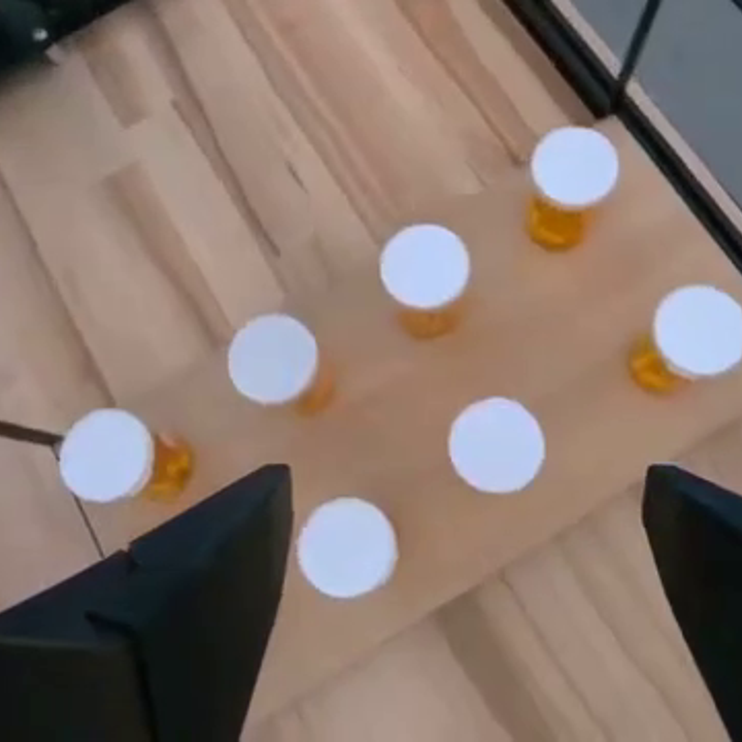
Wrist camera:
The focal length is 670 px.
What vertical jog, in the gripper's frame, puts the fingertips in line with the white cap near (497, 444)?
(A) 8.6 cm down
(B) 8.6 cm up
A
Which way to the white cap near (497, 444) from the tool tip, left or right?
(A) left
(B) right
B
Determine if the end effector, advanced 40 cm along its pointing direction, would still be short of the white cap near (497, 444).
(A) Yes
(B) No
B
